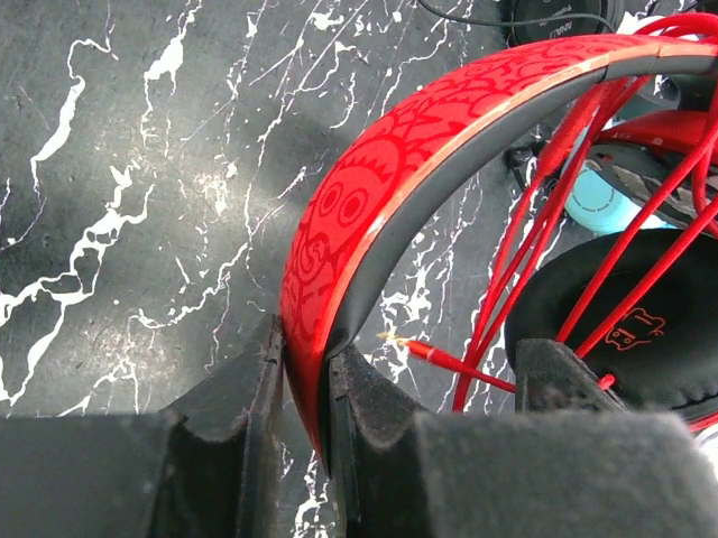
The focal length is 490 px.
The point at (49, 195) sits 24 centimeters from the camera.
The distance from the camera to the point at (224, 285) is 29 centimeters.
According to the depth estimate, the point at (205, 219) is 28 centimeters from the camera.
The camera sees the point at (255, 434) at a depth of 7 centimeters.
